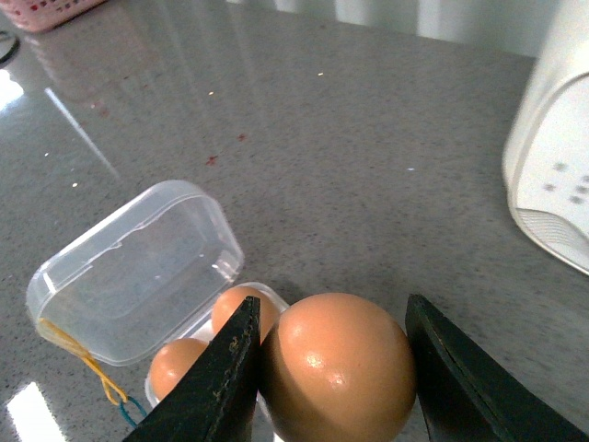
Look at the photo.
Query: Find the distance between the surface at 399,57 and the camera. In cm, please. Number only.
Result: 46.1
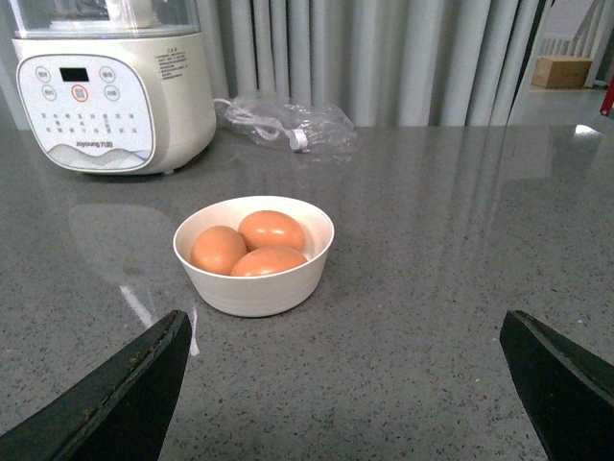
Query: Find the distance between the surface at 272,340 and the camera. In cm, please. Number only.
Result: 25.2
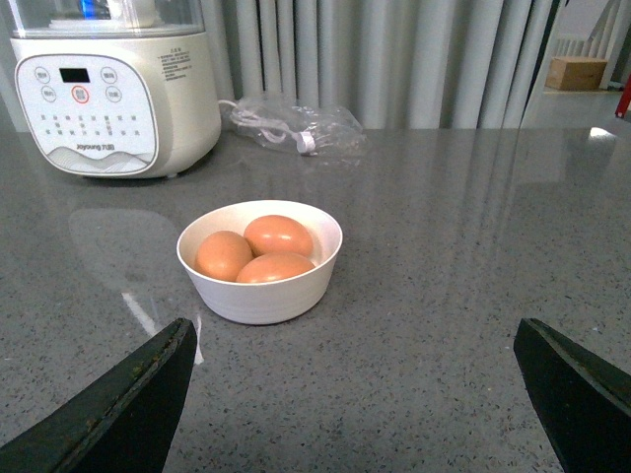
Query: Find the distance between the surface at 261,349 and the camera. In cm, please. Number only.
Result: 25.2
